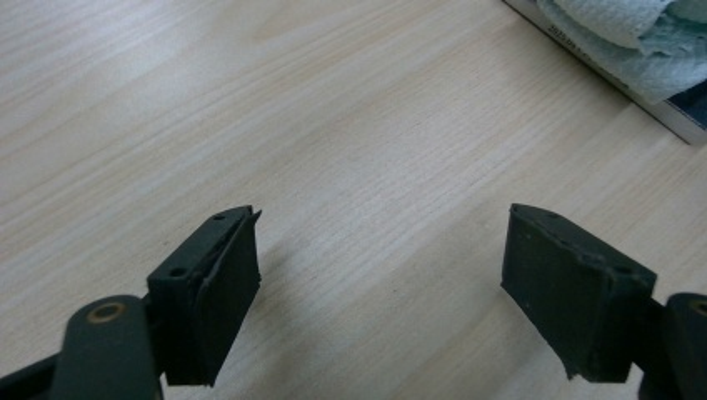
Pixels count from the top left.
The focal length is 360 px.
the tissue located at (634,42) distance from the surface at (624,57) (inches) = 0.3
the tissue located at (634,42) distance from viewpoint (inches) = 4.7
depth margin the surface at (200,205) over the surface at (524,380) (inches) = 0.8
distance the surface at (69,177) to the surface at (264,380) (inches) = 3.8
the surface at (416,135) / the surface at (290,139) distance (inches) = 1.8
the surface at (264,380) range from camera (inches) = 3.9
